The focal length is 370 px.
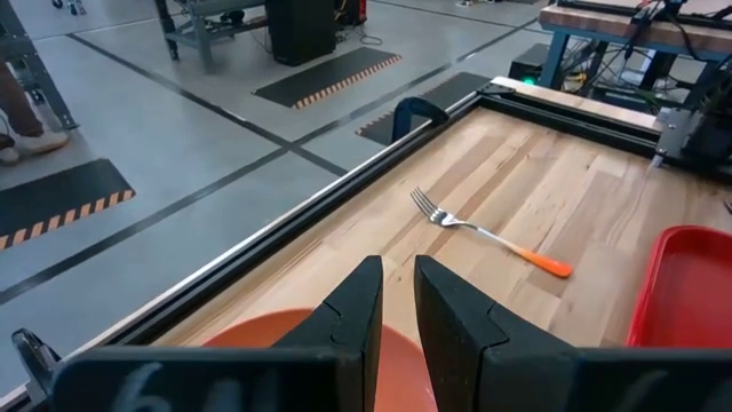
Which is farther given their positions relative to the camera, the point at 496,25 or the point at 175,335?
the point at 496,25

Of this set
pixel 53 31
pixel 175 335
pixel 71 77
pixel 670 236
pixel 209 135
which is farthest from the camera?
pixel 53 31

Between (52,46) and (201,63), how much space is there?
68.88 inches

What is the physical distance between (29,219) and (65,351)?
2.991 feet

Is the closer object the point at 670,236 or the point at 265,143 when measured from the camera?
the point at 670,236

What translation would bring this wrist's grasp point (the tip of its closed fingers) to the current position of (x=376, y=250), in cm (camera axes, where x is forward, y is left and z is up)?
(32.4, 0.0, -2.9)

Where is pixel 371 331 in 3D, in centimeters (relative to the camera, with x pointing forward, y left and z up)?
(6.6, 0.0, -2.2)

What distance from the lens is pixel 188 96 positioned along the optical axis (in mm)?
2891

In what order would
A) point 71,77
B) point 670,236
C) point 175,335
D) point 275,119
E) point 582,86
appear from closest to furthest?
point 175,335 < point 670,236 < point 582,86 < point 275,119 < point 71,77

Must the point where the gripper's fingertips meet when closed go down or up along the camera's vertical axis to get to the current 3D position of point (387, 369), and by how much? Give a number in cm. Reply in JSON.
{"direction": "down", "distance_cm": 11.5}

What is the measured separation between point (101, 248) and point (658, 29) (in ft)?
7.856

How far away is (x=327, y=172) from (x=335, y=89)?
1176 millimetres

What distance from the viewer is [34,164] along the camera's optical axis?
7.040 ft

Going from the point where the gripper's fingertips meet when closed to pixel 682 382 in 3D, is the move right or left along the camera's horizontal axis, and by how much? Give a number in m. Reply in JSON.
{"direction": "right", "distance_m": 0.021}

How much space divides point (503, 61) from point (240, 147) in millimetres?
2677

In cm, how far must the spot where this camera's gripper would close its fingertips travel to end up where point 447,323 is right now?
3.5

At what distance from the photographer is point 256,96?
2.884m

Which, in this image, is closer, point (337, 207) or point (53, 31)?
point (337, 207)

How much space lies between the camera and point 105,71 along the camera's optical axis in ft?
10.710

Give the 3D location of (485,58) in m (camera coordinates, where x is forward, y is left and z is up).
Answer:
(3.634, -1.153, 1.480)

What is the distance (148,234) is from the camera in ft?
5.626

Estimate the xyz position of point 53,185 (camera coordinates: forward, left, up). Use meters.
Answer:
(1.985, 1.709, 0.126)

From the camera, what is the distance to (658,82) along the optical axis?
2422 millimetres

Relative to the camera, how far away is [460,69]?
340.3cm

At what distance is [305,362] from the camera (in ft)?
0.116

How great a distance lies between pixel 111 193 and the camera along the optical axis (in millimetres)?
1937

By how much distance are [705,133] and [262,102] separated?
2.708 metres
